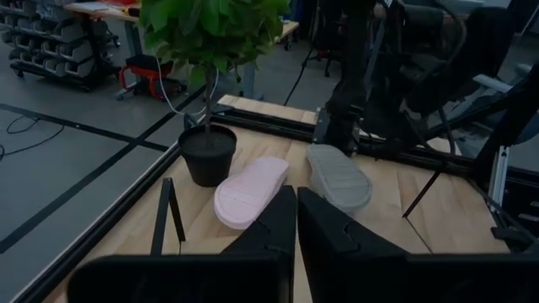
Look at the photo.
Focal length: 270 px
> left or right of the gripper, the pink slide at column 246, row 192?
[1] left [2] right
[1] left
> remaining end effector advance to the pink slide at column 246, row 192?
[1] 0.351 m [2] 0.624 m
[1] 0.351 m
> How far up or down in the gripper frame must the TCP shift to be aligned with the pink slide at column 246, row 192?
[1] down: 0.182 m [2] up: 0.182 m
[1] down: 0.182 m
